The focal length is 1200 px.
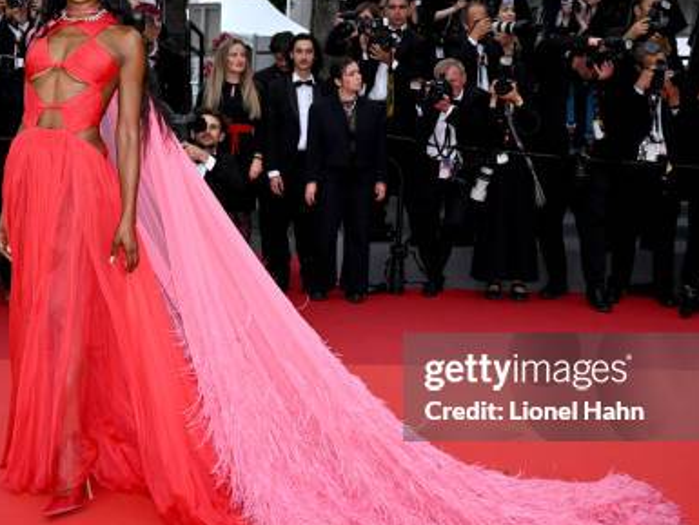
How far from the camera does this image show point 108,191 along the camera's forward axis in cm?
382

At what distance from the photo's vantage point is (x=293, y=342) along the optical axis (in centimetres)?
379

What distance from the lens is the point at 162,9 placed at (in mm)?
9405

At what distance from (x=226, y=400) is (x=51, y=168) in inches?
36.5

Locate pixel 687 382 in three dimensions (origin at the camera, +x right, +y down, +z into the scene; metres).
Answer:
(1.68, 0.60, 6.05)

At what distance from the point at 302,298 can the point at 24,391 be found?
14.8 ft

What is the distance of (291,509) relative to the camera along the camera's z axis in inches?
139

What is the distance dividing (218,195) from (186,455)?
4147mm

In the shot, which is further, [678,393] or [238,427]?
[678,393]

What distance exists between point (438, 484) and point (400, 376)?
243cm

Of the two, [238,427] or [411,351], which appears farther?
[411,351]

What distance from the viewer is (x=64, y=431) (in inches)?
149

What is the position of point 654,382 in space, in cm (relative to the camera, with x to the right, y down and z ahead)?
(152, 60, 605)

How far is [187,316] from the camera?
3739 millimetres

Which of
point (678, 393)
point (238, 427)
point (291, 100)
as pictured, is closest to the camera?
point (238, 427)

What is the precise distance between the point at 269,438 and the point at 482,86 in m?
5.55

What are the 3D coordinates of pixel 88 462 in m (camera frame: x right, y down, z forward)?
(-0.85, 0.65, 3.87)

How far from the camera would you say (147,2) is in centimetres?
807

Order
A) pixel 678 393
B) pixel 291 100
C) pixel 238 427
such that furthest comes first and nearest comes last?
1. pixel 291 100
2. pixel 678 393
3. pixel 238 427

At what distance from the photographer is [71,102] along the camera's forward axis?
12.5 feet

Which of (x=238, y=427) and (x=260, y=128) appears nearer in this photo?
(x=238, y=427)

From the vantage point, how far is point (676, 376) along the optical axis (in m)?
6.17

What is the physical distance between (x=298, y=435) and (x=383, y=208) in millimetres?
5853
